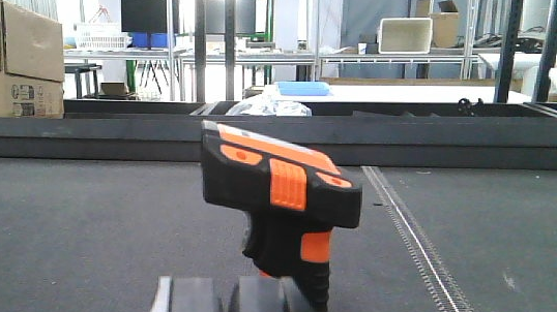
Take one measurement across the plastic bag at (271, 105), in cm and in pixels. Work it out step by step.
True span ~ 23.4 cm
Opposite edges: (235, 104), (305, 106)
Apparent span = sqrt((305 - 235)**2 + (106 - 104)**2) = 70 px
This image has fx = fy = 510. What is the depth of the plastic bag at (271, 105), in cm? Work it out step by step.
Depth = focal length * true span / apparent span = 510 * 23.4 / 70 = 170.5 cm
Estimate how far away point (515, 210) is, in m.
0.687
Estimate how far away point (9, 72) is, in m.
0.993
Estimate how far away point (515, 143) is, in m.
0.861
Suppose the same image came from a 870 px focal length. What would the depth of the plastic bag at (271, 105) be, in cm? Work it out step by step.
Depth = focal length * true span / apparent span = 870 * 23.4 / 70 = 290.8 cm
